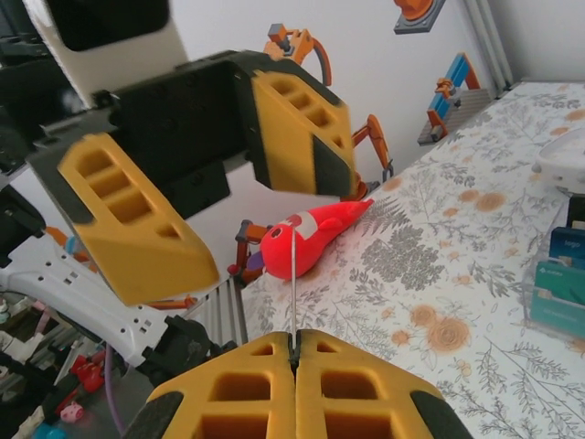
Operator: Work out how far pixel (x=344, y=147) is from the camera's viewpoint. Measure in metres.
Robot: Maybe 0.14 metres.
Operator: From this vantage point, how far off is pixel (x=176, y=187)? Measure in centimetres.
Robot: Maybe 17 centimetres.
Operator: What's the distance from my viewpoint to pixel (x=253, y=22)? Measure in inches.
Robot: It's roughly 26 inches from the lens.
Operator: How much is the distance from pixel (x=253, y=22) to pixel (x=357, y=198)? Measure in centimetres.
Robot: Somewhere around 42 centimetres.
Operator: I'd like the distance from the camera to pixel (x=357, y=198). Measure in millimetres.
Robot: 821 millimetres from the camera.
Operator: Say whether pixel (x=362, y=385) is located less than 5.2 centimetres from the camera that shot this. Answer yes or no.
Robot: no
